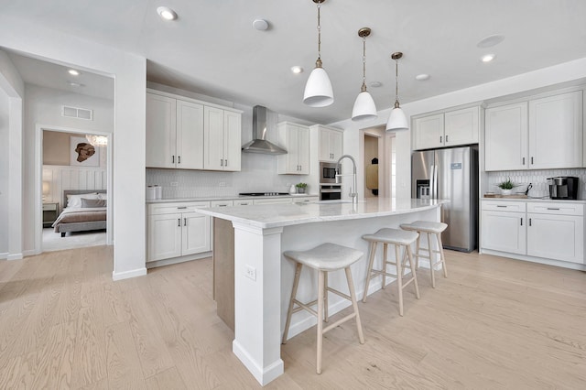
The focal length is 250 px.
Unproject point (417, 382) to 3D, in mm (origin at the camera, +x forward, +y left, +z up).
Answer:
(1302, -658, -993)

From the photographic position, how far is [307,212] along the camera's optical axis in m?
1.57

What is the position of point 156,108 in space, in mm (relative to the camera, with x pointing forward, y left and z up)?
(3408, 1900, 1201)

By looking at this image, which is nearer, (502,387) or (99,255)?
(502,387)

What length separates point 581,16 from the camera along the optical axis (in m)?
2.26

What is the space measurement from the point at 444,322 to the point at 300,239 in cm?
131

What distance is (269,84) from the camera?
3.79 m

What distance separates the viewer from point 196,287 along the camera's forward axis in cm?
260

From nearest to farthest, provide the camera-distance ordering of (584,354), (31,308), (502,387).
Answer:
(502,387) < (584,354) < (31,308)

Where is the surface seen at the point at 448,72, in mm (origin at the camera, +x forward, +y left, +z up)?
(3383, -2138, 1684)

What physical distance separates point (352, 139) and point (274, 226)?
490 centimetres

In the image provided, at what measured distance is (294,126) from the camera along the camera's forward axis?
17.0 ft

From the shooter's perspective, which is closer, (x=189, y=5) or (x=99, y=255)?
(x=189, y=5)

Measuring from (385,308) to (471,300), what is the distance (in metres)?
0.85

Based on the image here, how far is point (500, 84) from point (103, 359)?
5347 millimetres

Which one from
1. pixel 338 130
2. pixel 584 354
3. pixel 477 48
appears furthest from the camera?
pixel 338 130

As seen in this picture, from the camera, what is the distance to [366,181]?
22.4 ft

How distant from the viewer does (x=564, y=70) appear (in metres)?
3.10

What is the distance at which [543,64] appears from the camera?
3.13 meters

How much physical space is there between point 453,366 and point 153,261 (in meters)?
3.30

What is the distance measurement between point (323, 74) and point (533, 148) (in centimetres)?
358

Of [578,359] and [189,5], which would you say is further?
[189,5]

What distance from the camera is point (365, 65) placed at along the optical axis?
3193 mm
